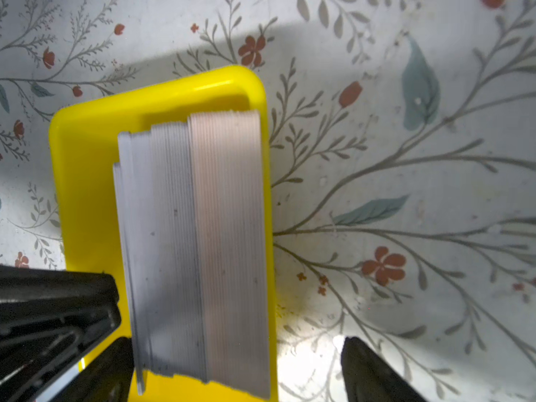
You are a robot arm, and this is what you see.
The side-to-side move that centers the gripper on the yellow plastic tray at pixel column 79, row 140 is 6.9 centimetres left.
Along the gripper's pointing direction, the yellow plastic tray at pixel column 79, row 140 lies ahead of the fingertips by 4.9 centimetres.
